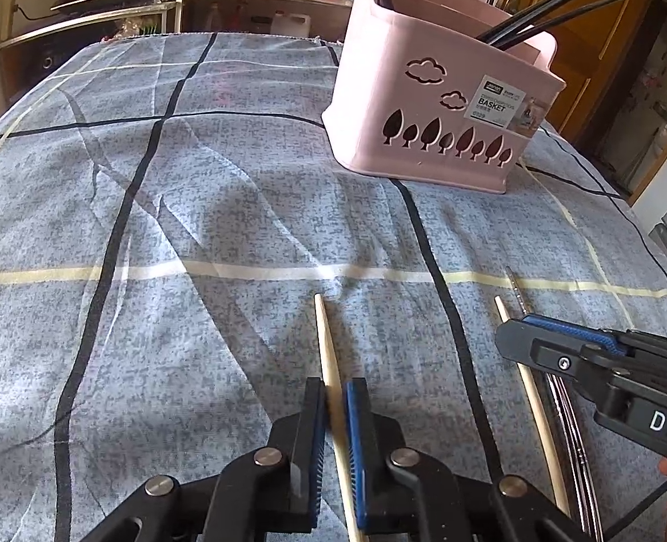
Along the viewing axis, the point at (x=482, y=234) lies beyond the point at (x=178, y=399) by 10 cm.
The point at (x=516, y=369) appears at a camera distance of 15 cm.
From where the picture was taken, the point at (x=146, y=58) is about 32 cm away.
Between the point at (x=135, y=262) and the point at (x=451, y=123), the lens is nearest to the point at (x=135, y=262).
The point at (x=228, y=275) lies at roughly 15 cm from the camera.
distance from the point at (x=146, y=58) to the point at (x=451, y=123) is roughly 36 cm
